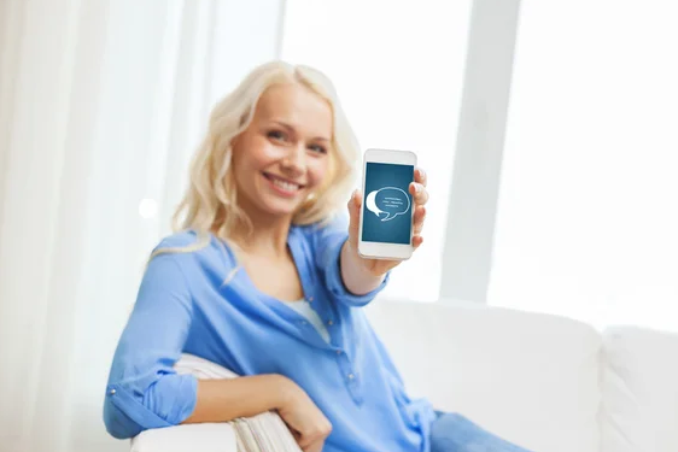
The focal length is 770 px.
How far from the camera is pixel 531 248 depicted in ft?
7.34

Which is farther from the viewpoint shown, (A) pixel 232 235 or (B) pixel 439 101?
(B) pixel 439 101

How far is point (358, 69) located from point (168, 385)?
1.27 m

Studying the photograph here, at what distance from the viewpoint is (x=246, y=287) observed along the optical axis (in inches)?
53.2

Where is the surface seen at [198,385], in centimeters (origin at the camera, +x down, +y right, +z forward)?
(25, -22, 123)

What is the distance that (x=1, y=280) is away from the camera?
6.35 feet

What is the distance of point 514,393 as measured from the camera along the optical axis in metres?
1.70

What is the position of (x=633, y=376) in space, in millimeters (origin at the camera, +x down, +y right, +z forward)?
(343, 670, 1748)

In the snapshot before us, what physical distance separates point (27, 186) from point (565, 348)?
1372 mm

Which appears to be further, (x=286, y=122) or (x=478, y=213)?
(x=478, y=213)

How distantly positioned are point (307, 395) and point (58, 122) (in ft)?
3.49

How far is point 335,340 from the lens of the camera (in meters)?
1.41

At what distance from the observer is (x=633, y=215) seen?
2.20m

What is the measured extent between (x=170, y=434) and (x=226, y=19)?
126 centimetres

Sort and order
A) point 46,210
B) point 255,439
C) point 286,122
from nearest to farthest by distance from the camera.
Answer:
point 255,439 < point 286,122 < point 46,210

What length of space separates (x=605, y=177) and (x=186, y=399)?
58.6 inches

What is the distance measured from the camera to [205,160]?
1454 mm

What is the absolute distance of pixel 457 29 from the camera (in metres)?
2.28

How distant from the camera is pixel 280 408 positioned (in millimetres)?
1279

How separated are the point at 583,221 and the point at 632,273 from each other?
200 mm

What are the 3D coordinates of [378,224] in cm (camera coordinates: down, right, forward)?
(0, 6, 122)

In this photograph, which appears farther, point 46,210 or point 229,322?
point 46,210

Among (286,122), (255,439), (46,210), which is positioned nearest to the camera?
(255,439)
